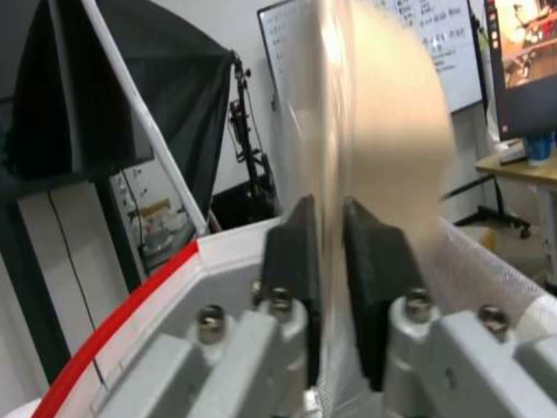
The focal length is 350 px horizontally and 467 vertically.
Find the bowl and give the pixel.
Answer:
(392,127)

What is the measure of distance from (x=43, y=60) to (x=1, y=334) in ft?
1.547

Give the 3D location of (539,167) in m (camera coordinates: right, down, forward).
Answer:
(0.850, -0.102, 1.081)

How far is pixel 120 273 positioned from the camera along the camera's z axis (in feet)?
3.948

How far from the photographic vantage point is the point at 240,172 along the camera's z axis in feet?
9.010

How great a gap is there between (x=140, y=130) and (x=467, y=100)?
90.49 inches

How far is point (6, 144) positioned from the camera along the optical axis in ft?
2.311

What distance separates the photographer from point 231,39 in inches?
95.99

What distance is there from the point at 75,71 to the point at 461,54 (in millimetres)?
2450

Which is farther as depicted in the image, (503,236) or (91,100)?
(503,236)

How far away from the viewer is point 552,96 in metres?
0.973

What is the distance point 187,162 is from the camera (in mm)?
1164

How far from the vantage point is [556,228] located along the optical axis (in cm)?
105.4

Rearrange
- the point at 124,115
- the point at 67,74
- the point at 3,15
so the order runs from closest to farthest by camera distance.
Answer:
the point at 3,15 < the point at 67,74 < the point at 124,115

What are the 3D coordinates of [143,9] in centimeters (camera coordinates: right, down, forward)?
(-43.2, -48.3, 113.9)

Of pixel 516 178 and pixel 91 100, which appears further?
pixel 516 178

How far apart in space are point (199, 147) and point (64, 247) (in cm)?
45.2

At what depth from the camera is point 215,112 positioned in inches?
48.11
